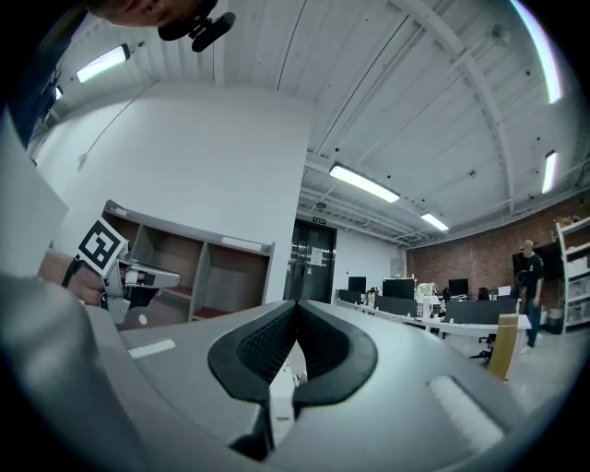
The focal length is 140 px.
(1) What's the camera depth reading for the point at column 212, row 230? Round it. Tell me briefly.
Solution: It's about 58 cm away.
(2) What's the camera depth reading for the point at column 408, row 182? Round it. Tell me briefly.
Solution: It's about 197 cm away.
(3) What's the camera depth reading for the point at column 404, row 240? Round it. Tell me briefly.
Solution: It's about 406 cm away.
(4) What's the camera depth reading for the point at column 364, row 305? Round it. Tell me briefly.
Solution: It's about 233 cm away.
